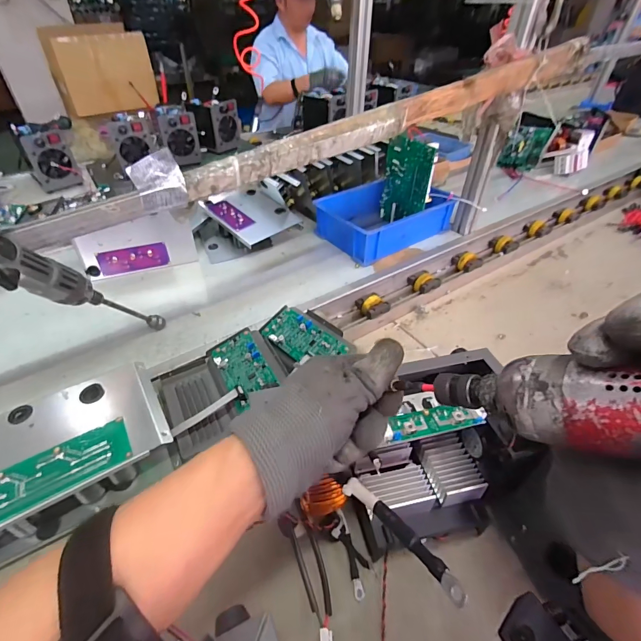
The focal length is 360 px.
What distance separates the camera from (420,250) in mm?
866

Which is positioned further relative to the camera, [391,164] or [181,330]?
[391,164]

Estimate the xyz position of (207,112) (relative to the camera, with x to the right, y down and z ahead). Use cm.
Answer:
(-41.2, -75.9, 127.4)

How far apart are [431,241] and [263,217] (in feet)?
1.36

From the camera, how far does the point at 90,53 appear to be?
169.1 cm

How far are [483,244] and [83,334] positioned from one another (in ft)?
3.07

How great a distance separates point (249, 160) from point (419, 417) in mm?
359

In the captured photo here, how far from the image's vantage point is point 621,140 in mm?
1527

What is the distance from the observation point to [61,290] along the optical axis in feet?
1.26

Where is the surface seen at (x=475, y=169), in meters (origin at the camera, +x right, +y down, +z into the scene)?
(0.348, -0.342, 0.823)

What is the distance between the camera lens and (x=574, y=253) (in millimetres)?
1044

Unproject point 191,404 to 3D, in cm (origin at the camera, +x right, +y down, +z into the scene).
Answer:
(-19.1, 12.2, 52.4)

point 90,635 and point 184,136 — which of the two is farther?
point 184,136

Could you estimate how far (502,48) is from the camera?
620 mm

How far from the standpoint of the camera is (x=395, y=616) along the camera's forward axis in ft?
1.17

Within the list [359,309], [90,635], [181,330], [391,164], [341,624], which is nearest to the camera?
[90,635]

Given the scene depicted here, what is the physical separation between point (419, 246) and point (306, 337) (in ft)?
1.46

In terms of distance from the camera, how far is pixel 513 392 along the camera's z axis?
0.17 meters

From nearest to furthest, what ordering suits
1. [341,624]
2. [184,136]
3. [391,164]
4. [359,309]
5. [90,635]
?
[90,635]
[341,624]
[359,309]
[391,164]
[184,136]

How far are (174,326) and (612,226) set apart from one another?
133.1 centimetres

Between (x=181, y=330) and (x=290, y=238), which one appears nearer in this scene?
(x=181, y=330)

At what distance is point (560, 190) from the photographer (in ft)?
4.10

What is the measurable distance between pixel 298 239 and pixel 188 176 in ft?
1.60
